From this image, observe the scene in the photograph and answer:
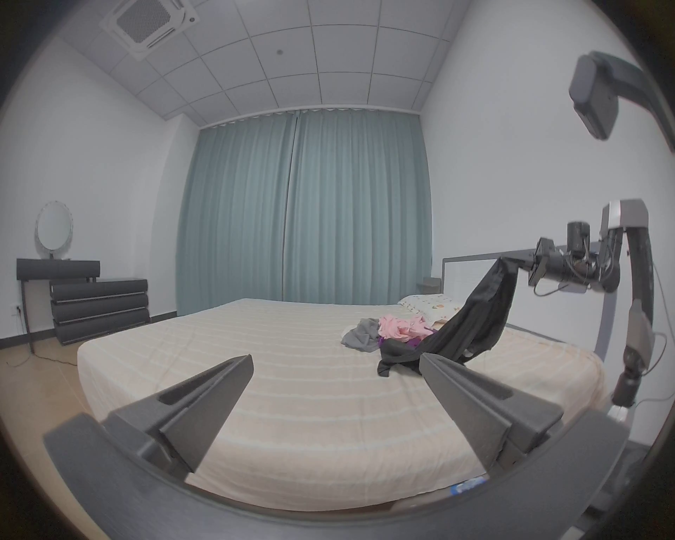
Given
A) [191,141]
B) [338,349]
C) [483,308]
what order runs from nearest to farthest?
[483,308]
[338,349]
[191,141]

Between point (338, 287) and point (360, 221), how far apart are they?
2.533 feet

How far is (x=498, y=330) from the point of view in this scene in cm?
34.4

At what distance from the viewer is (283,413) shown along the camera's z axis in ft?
1.09

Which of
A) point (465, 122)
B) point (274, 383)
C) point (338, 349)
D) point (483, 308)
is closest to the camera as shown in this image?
point (483, 308)

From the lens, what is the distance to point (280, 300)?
1997mm

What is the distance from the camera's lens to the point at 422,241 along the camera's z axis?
1.97 m

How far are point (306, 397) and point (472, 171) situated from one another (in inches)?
69.44

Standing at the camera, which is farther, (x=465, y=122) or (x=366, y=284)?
(x=366, y=284)

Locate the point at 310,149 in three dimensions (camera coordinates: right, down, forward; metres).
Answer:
(-0.327, -1.484, 1.984)

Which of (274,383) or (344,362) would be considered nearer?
(274,383)

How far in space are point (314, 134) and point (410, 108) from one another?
4.474 ft

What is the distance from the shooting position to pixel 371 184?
1967 millimetres

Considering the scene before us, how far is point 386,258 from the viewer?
1970 millimetres

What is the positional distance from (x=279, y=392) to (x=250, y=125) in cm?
305.8

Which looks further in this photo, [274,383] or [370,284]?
[370,284]

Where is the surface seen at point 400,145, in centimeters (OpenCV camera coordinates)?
(80.2, -156.3, 195.3)

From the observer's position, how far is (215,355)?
1.764 ft

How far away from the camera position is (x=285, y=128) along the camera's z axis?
1.99m

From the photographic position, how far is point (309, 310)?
1399 millimetres

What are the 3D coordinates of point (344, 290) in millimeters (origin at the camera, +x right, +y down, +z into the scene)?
(86, 225, 1982)

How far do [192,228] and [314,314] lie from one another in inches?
83.54

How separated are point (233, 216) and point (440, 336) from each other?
2.36 meters
